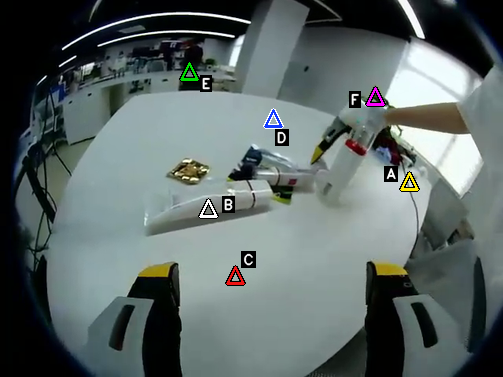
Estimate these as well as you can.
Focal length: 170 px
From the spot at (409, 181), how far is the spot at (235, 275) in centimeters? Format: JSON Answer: {"estimate_cm": 103.5}
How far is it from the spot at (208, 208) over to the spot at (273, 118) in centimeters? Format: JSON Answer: {"estimate_cm": 55.2}
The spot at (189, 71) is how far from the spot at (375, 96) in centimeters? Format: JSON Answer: {"estimate_cm": 271.0}
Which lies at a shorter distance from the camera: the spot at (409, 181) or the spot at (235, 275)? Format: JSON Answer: {"estimate": "spot at (235, 275)"}
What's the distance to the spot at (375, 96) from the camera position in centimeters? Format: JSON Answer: {"estimate_cm": 77.6}
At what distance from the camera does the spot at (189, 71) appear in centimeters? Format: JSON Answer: {"estimate_cm": 197.6}
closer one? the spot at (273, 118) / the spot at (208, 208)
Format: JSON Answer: {"estimate": "spot at (208, 208)"}
